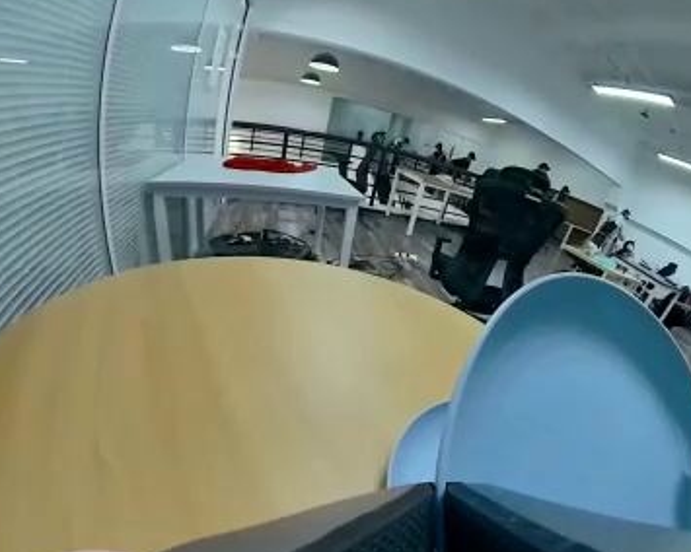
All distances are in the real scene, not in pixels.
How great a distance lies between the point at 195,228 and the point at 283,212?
1.65 meters

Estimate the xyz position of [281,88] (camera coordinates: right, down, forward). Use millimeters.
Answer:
(-1234, -3262, 5113)

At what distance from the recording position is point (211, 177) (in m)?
1.47

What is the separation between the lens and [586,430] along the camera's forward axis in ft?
0.34

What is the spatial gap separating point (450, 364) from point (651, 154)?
7.82m

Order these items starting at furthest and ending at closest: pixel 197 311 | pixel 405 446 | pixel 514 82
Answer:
pixel 514 82, pixel 197 311, pixel 405 446

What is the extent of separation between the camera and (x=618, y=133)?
4.43 m

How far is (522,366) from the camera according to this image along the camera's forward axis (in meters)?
0.12

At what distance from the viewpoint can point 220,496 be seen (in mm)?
221

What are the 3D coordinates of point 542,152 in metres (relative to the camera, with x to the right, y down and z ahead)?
(3.724, -2.722, 5.078)

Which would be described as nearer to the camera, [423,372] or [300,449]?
[300,449]

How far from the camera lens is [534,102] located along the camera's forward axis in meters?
4.25

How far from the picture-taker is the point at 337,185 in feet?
5.68

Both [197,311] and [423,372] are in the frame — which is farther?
[197,311]

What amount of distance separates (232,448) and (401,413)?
0.19 metres

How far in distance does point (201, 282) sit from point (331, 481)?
0.44 meters

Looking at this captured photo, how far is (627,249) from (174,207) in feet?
17.04

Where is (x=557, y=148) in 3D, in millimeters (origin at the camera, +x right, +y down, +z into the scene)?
(4021, -2842, 4944)

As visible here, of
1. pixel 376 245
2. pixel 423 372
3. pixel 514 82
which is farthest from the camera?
pixel 514 82

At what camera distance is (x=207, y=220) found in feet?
8.69

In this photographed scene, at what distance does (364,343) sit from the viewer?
0.45m

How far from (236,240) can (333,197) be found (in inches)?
55.57
